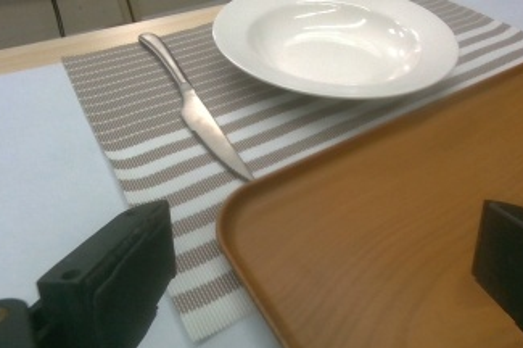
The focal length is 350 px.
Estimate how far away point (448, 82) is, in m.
0.315
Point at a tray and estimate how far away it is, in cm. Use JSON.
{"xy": [348, 231], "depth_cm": 20.2}
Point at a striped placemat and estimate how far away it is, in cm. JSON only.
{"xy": [280, 124], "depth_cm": 26.9}
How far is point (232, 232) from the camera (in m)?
0.196
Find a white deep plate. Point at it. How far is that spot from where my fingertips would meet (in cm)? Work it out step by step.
Where the fingertips would meet: at (319, 216), depth ≈ 11.4 cm
White deep plate: at (340, 49), depth ≈ 33.8 cm
Forward = object depth - fingertip depth = 33.8 - 11.4 = 22.4 cm
Right of the fingertips ≈ 3.9 cm
Down from the fingertips ≈ -14.8 cm
Straight-line distance = √(forward² + right² + down²) = √(22.4² + 3.9² + (-14.8)²) = 27.1 cm
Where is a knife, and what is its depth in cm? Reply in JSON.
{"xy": [195, 115], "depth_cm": 26.6}
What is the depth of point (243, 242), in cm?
19.4
